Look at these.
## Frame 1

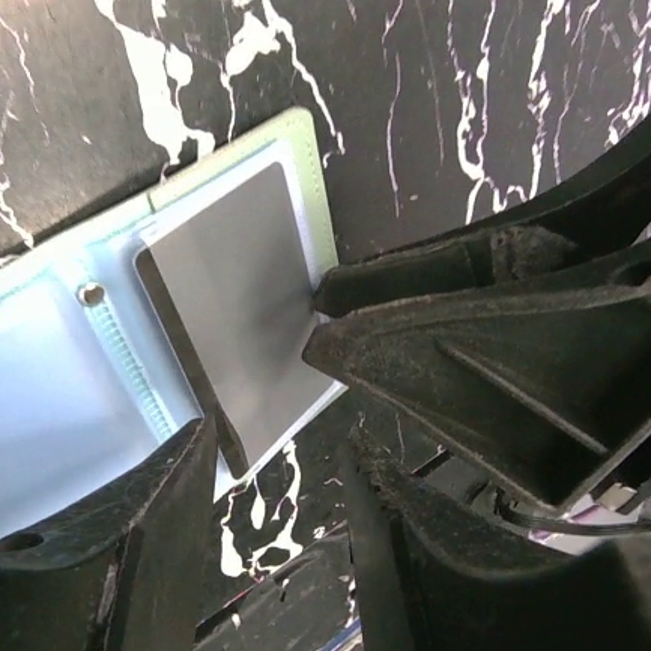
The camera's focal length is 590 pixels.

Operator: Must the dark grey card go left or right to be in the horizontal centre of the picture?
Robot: right
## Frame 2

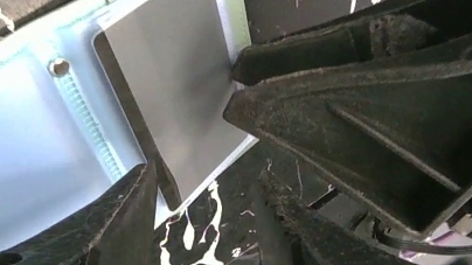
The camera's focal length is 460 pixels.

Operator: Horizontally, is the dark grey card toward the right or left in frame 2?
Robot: left
